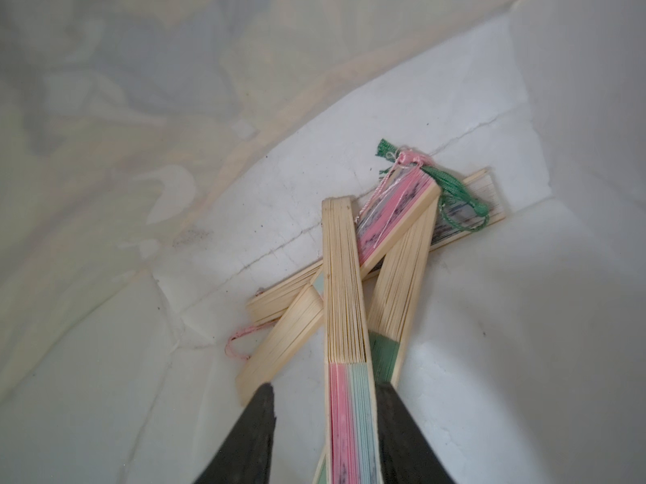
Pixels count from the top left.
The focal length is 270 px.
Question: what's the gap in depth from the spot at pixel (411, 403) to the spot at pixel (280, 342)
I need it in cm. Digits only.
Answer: 4.7

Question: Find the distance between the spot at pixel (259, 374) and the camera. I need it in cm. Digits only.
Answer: 23.7

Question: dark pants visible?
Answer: No

